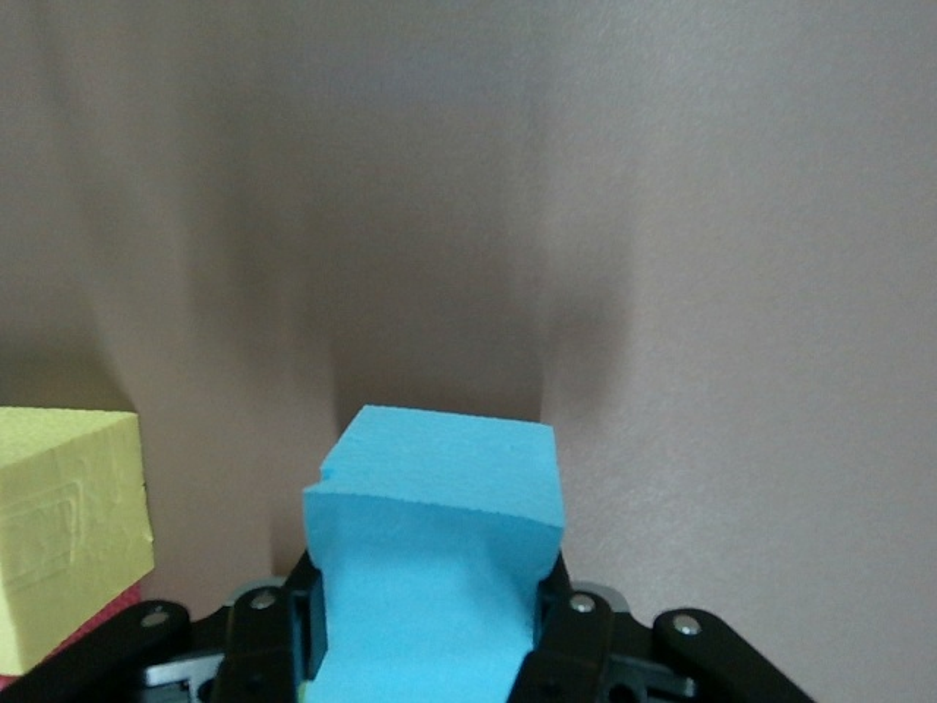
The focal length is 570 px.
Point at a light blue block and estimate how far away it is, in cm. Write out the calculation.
Position in the image: (434, 511)
Edge pixels: (311, 554), (557, 554)
Apparent size = 557 - 311 = 246 px
Physical size ≈ 5.5 cm
Depth = focal length × physical size / apparent size = 570 × 5.5 / 246 = 12.7 cm
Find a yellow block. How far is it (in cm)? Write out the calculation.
Position in the image: (76, 535)
Edge pixels: (76, 410), (76, 629)
Apparent size = 629 - 410 = 219 px
Physical size ≈ 7.3 cm
Depth = focal length × physical size / apparent size = 570 × 7.3 / 219 = 19.0 cm
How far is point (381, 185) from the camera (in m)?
0.182
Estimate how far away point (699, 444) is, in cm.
18.5
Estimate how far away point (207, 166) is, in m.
0.187
